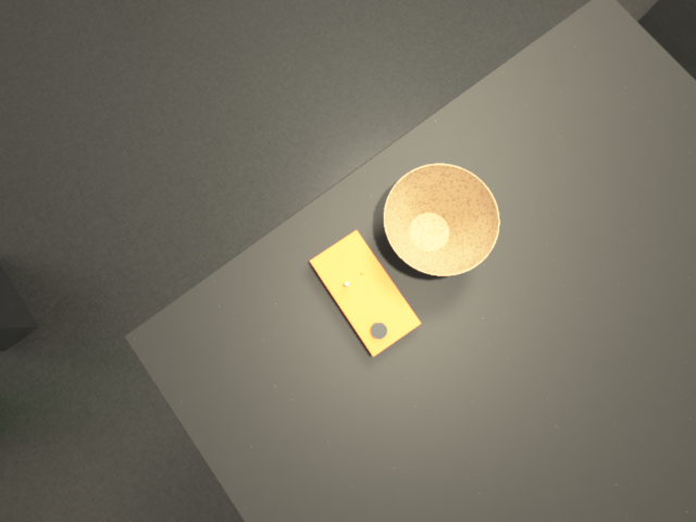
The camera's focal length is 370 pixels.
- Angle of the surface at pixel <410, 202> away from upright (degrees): 33
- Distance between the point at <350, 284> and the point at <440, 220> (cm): 20
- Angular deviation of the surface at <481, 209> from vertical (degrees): 28
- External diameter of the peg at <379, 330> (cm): 3
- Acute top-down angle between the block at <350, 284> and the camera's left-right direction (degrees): 56
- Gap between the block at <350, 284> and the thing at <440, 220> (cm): 4
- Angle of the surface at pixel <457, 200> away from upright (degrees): 32
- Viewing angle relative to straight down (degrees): 9
